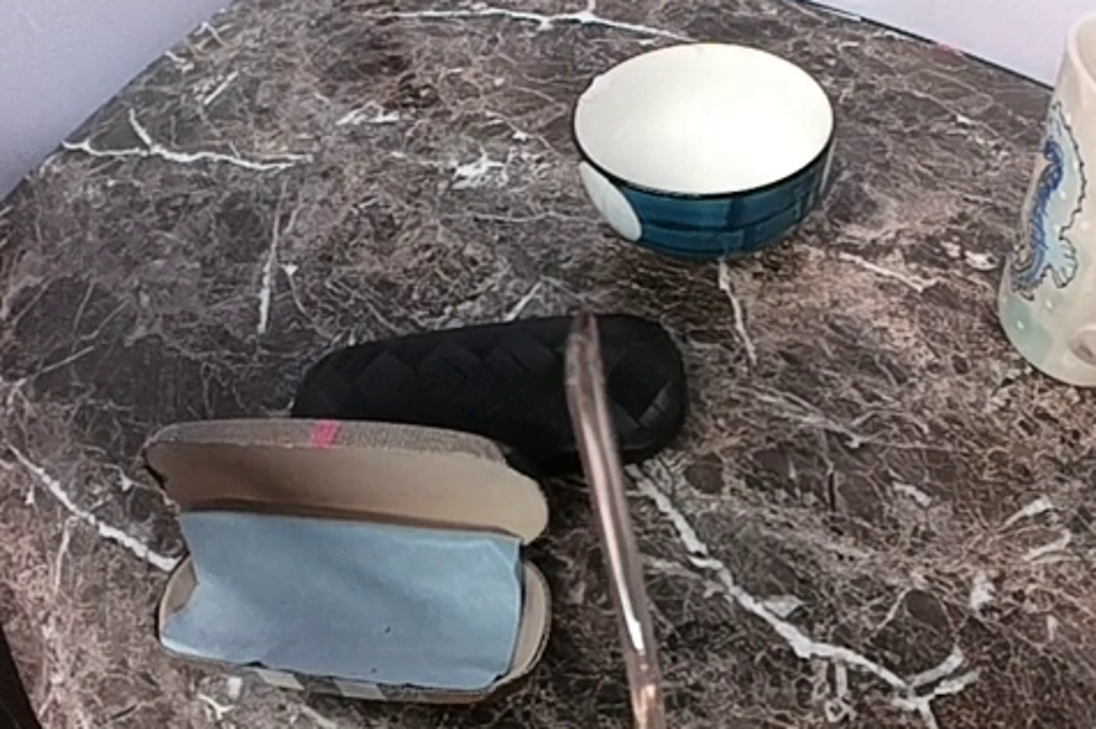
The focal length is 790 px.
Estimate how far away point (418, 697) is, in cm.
24.2
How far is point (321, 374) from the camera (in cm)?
30.0
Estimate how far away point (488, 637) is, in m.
0.27
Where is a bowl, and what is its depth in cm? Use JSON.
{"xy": [700, 137], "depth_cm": 34.4}
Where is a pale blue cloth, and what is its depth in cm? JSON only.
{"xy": [321, 598], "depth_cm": 27.4}
